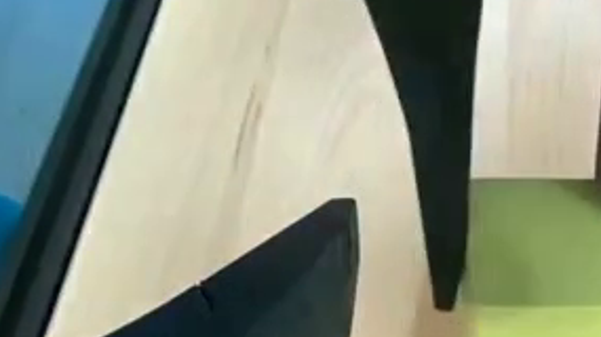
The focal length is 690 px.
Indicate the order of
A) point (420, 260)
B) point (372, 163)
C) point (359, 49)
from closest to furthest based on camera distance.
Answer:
point (420, 260) < point (372, 163) < point (359, 49)

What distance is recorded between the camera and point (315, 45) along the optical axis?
266mm

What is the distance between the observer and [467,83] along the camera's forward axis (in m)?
0.113

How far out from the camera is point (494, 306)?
122 millimetres

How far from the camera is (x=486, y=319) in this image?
0.126 meters

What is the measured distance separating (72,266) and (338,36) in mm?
119

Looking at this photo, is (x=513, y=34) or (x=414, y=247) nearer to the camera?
(x=414, y=247)

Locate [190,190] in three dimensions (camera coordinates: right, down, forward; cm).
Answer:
(-3.5, 0.7, 24.7)

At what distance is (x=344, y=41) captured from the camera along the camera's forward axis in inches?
10.40

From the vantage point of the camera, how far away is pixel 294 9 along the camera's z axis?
277 mm

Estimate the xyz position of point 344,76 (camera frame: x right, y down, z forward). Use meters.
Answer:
(0.017, -0.034, 0.256)

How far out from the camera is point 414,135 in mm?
120

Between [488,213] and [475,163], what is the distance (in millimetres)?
97

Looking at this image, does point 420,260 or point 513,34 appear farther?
point 513,34

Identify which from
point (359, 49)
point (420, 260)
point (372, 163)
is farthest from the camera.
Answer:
point (359, 49)

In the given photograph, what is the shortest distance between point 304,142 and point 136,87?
2.78 inches

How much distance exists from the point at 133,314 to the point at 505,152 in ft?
0.416

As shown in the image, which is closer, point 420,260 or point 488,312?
point 488,312

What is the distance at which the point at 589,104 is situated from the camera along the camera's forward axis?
22.7 cm

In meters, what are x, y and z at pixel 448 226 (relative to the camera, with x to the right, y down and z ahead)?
(0.028, 0.011, 0.128)

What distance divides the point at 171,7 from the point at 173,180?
0.081 m

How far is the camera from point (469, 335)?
0.438ft
